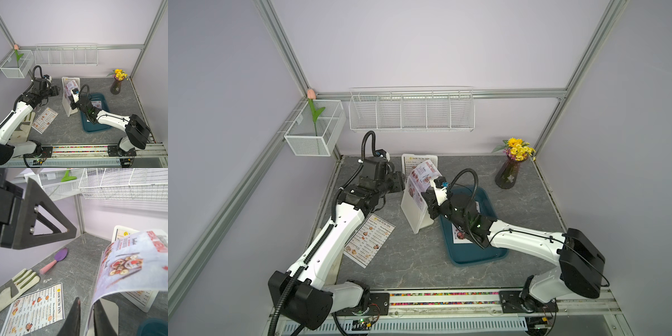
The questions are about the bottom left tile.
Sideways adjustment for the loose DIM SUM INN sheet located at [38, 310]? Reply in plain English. Estimate: 17.6 centimeters to the left.
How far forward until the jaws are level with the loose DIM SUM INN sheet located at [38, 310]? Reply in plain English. Something like 14.9 centimeters.
